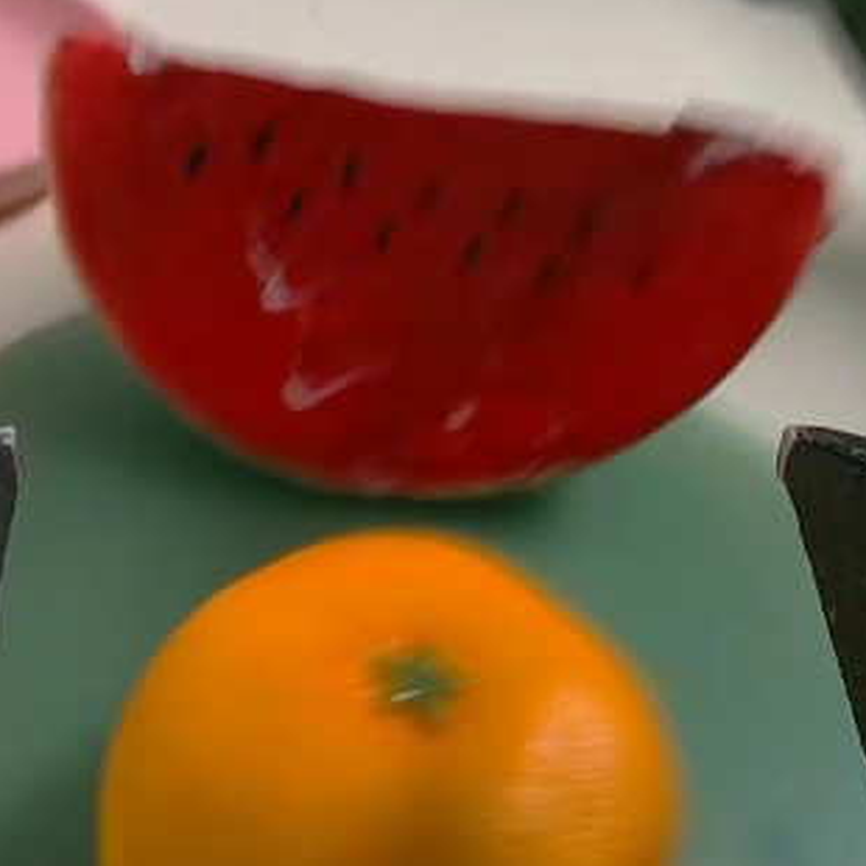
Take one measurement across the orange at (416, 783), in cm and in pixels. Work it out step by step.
True span ≈ 6.8 cm
Edge pixels: (101, 783), (677, 783)
Apparent span = 677 − 101 = 576 px
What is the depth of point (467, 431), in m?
0.22
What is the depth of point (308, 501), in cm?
22.7
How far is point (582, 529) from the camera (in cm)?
23.0
